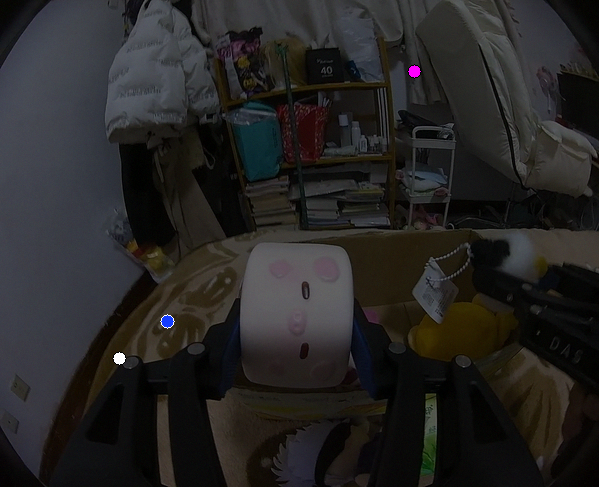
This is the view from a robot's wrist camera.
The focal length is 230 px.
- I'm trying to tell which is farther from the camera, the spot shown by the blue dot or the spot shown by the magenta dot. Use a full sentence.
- Out of the spot shown by the blue dot and the spot shown by the magenta dot, the one further from the camera is the spot shown by the magenta dot.
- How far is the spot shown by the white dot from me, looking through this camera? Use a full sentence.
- Seen from the camera, the spot shown by the white dot lies at a depth of 27.0cm.
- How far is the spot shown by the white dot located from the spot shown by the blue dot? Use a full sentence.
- Going straight from the spot shown by the white dot to the spot shown by the blue dot covers 12.5cm.
